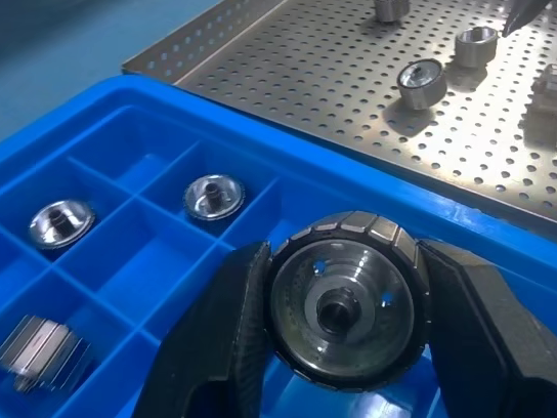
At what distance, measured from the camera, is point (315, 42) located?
0.397m

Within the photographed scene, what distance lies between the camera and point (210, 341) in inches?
2.64

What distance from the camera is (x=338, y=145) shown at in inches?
9.01

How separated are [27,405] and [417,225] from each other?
187 mm

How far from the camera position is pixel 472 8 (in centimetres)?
43.1

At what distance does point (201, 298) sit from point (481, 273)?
0.054 m

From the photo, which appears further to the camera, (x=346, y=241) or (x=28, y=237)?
(x=28, y=237)

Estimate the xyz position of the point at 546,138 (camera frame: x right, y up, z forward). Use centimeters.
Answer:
(20.4, 5.4, 29.3)

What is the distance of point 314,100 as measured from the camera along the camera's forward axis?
33.3 centimetres

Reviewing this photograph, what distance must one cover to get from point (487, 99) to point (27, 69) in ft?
1.360

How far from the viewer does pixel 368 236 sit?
86 mm

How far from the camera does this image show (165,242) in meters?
0.222

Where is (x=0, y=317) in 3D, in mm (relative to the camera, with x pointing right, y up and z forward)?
(-121, -47, 178)

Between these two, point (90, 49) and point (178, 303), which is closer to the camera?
point (178, 303)

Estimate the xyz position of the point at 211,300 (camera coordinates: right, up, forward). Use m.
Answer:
(-0.013, -0.017, 0.076)

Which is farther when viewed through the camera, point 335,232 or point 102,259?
point 102,259

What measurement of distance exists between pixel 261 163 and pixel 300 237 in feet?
0.422

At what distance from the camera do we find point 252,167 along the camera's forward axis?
220 millimetres

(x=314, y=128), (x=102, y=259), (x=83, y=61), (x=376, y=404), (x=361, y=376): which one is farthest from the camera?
(x=83, y=61)

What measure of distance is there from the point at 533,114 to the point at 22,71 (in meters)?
0.453

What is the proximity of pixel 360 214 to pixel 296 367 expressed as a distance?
39 mm

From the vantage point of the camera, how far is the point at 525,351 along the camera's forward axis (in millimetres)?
59

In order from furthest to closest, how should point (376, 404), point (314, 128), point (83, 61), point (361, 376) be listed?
1. point (83, 61)
2. point (314, 128)
3. point (376, 404)
4. point (361, 376)
